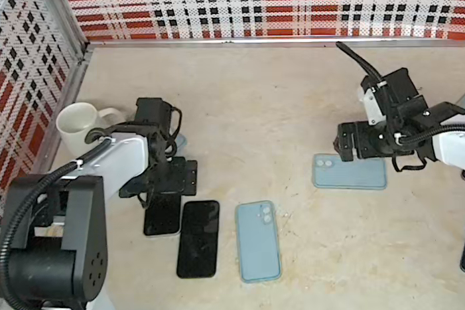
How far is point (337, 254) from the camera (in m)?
0.892
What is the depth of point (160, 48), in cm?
127.4
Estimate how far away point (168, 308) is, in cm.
82.9
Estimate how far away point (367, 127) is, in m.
0.846
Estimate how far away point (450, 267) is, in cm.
88.0
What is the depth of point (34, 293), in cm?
47.7
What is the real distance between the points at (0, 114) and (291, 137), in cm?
58.6
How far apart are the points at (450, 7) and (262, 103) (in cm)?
53.3
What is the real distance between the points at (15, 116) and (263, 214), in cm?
55.1
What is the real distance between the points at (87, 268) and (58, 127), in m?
0.560
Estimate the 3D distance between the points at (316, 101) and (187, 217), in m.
0.390
